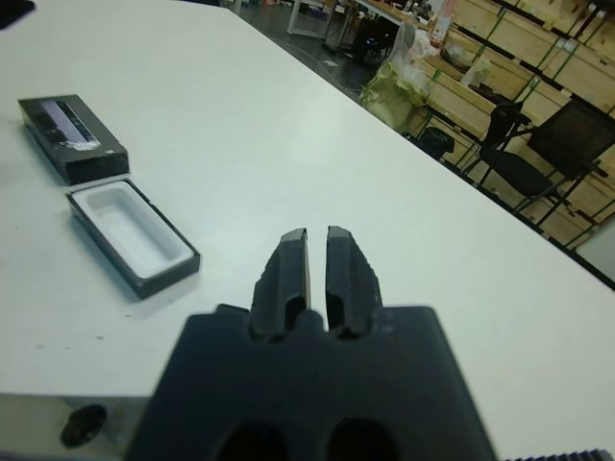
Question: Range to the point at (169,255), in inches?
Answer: Somewhere near 9.2 in.

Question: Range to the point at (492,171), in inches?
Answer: Somewhere near 92.2 in.

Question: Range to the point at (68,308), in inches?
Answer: Somewhere near 7.5 in.

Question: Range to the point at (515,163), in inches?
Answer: Somewhere near 76.1 in.

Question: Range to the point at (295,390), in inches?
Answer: Somewhere near 1.9 in.

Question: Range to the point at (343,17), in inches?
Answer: Somewhere near 162.8 in.

